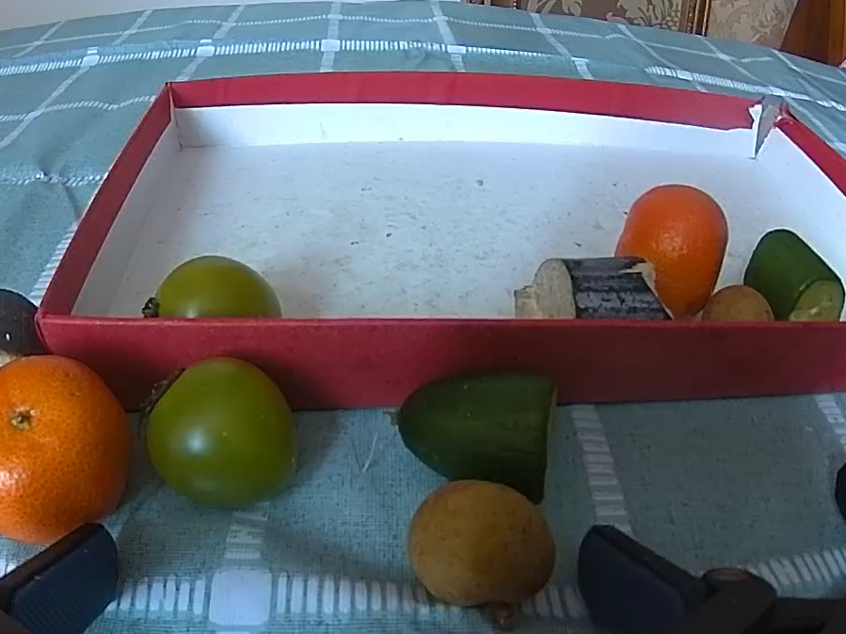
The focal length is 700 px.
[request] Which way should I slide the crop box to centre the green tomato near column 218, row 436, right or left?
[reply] left
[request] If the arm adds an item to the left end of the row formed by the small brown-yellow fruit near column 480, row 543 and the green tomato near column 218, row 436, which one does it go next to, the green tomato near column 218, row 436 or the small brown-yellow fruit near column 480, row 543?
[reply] the green tomato
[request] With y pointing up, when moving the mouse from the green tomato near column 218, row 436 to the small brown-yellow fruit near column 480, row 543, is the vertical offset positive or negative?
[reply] negative
